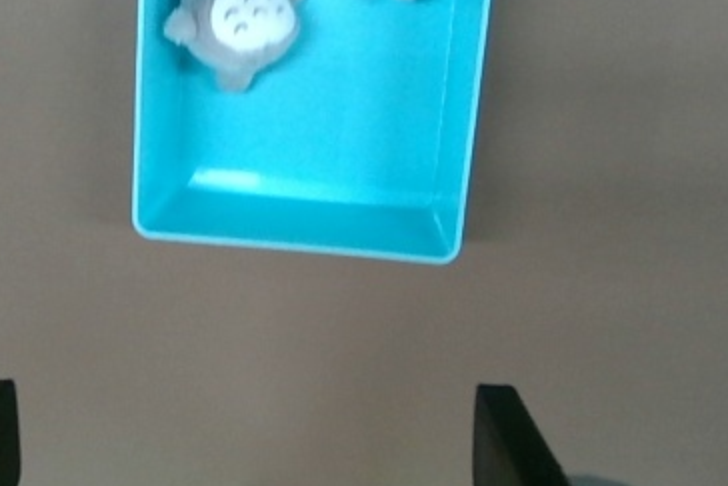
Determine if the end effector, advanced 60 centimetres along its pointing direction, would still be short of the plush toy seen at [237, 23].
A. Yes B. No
B. No
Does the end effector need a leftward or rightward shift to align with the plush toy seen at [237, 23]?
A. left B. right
A. left
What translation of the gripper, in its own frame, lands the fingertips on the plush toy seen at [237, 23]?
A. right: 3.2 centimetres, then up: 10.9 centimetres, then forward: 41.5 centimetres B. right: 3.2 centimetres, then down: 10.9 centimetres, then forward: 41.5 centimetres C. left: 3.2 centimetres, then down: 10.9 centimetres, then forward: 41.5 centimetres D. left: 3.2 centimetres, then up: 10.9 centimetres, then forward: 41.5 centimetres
D. left: 3.2 centimetres, then up: 10.9 centimetres, then forward: 41.5 centimetres
